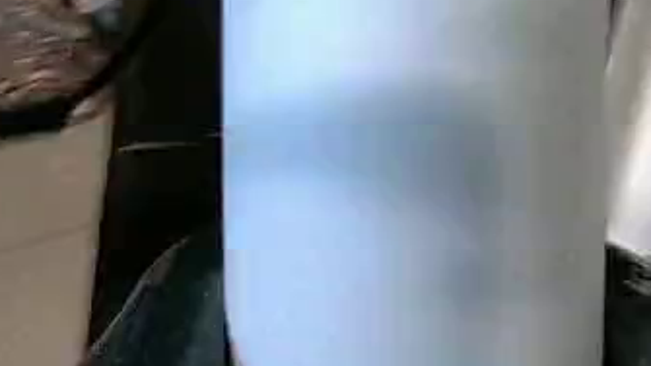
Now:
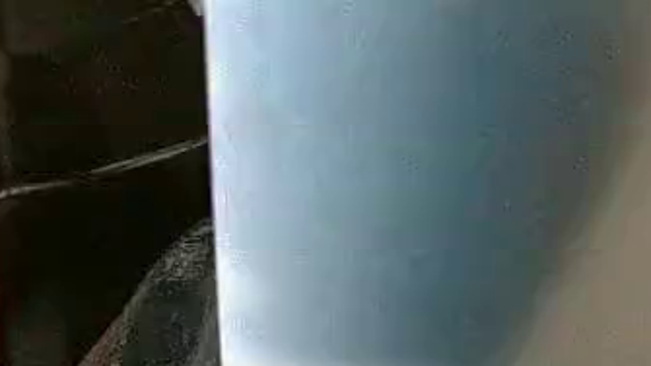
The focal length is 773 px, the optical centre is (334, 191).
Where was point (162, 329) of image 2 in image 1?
on the gripper
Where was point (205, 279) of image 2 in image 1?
on the gripper
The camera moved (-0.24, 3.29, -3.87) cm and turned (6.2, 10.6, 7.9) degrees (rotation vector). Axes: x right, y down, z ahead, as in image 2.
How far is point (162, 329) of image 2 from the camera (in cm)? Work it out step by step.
In image 1: it moves with the camera, so can't triangulate
Depth by eye ≈ 7.3 cm
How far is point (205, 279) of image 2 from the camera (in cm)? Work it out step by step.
In image 1: it moves with the camera, so can't triangulate
Depth by eye ≈ 7.9 cm
